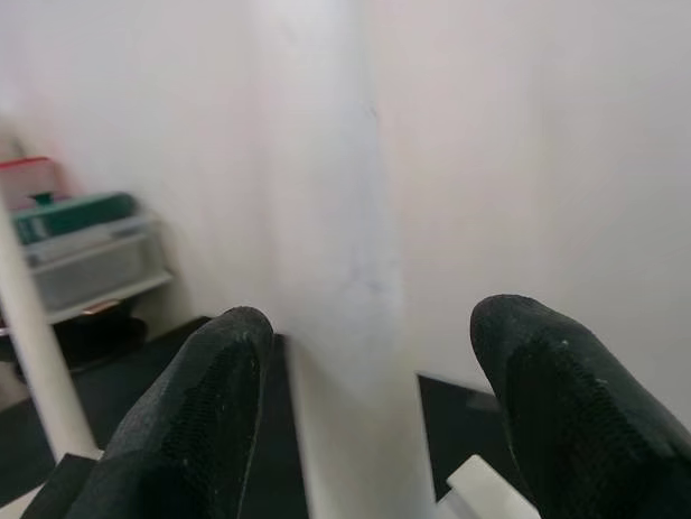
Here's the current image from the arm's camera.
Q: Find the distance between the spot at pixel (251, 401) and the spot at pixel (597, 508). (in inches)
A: 2.1 inches
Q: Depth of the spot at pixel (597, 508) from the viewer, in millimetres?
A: 60 millimetres
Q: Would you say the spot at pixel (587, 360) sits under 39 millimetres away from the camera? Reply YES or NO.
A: NO
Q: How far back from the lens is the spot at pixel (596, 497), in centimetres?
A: 6.0 centimetres
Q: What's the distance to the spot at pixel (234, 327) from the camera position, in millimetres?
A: 86 millimetres
